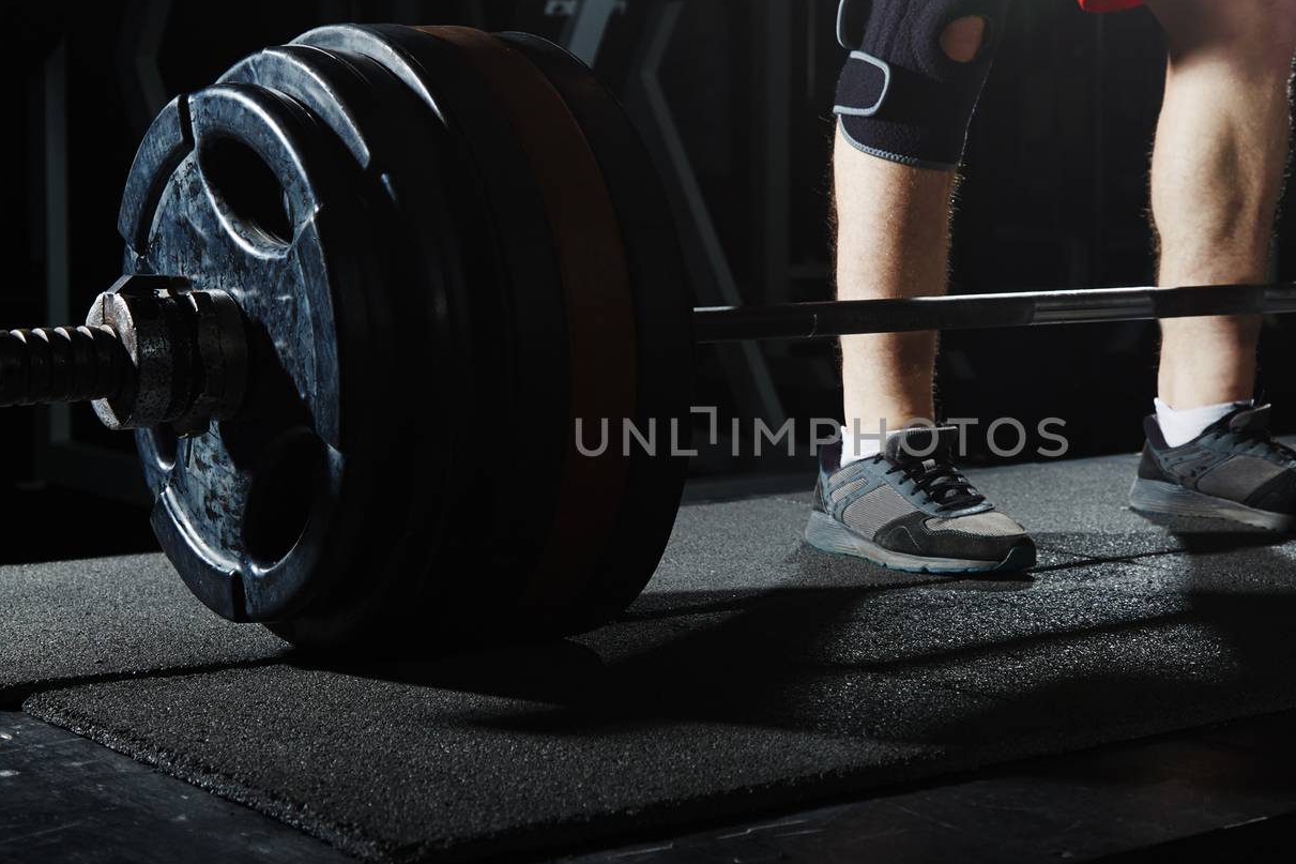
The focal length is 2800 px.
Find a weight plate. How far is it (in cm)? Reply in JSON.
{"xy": [498, 334], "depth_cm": 210.0}
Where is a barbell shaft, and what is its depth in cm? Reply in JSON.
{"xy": [1139, 305], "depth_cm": 256.2}
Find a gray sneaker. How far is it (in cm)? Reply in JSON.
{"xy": [914, 511], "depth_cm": 263.0}
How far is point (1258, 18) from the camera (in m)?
2.878
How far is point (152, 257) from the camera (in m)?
2.301
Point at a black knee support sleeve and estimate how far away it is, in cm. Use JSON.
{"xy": [914, 24], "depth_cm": 266.9}
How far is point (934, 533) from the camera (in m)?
2.608
